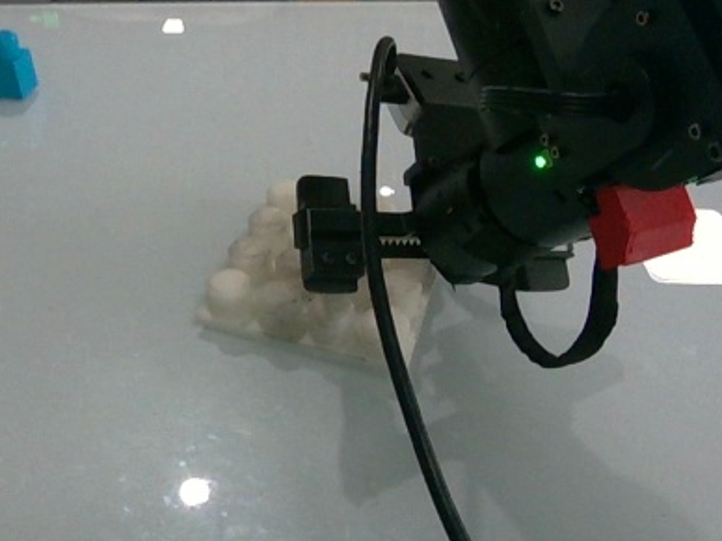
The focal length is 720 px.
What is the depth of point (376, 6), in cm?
90.1
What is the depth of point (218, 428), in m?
0.39
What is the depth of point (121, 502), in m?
0.34
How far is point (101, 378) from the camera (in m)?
0.42
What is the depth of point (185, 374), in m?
0.41
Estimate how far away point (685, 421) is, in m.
0.39
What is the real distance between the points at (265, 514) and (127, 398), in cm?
10.5
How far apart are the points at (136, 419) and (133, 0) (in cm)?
81.5
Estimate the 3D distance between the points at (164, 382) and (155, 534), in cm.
9.1
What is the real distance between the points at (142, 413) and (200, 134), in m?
0.27
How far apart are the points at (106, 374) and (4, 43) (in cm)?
35.6
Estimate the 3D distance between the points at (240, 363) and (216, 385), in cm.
2.2
